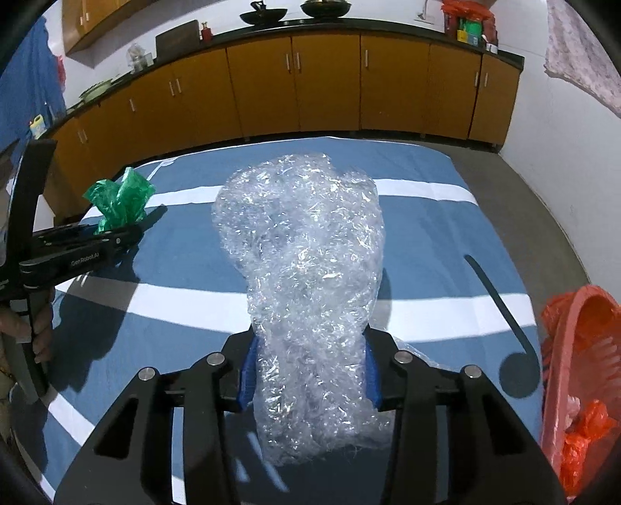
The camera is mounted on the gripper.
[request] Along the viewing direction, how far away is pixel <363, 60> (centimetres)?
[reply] About 98.8 cm
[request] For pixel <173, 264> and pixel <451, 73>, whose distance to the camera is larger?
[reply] Pixel <451, 73>
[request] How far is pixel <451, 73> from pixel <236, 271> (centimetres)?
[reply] About 161.9 cm
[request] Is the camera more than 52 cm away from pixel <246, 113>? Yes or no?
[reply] Yes
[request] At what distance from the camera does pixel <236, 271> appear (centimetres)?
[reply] About 16.6 cm
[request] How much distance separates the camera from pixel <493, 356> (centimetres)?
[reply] About 10.5 cm
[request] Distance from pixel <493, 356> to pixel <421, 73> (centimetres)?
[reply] About 152.0 cm
